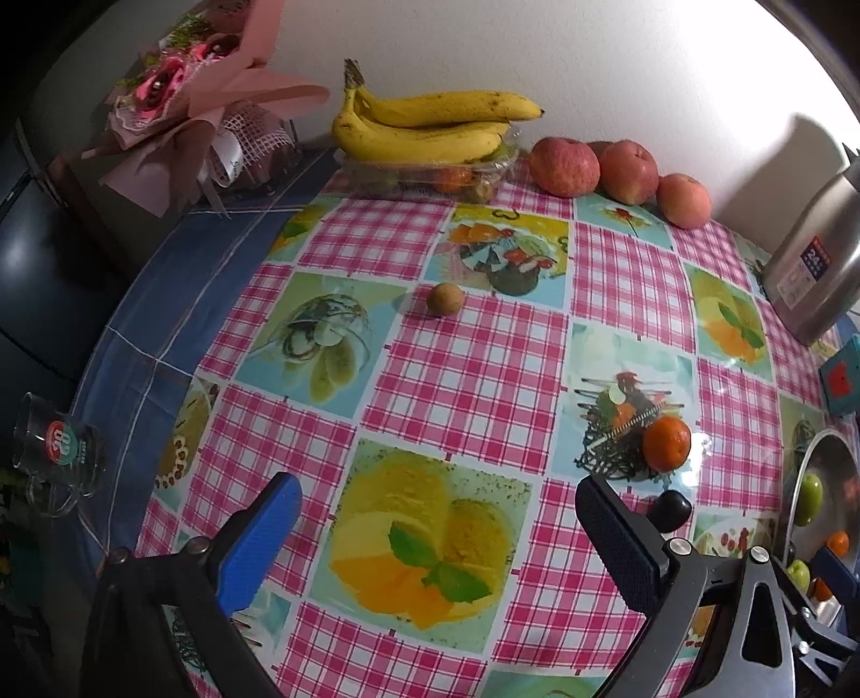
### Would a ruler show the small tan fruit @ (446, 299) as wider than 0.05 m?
no

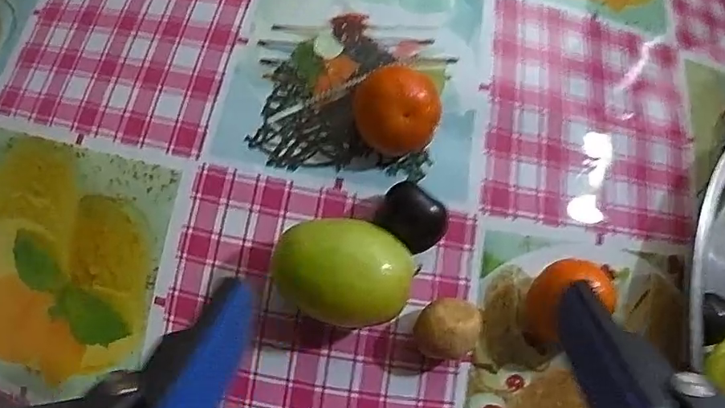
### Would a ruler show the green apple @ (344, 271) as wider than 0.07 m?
no

